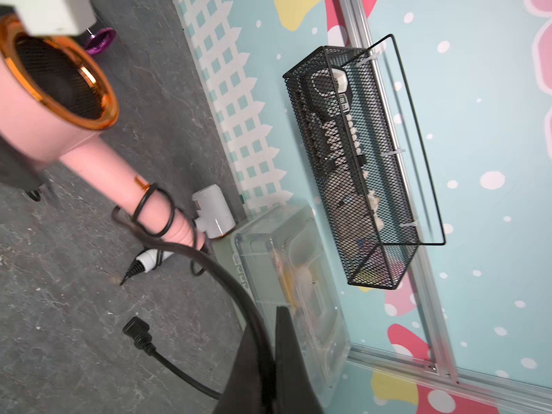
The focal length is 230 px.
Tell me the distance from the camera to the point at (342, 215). The point at (342, 215) sits about 39.8 cm away.
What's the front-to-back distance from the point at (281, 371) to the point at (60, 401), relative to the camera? Something like 27.8 cm.
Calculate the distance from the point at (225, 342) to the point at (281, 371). Estimated: 60.8 cm.
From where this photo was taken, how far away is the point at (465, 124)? Approximately 41.9 cm.
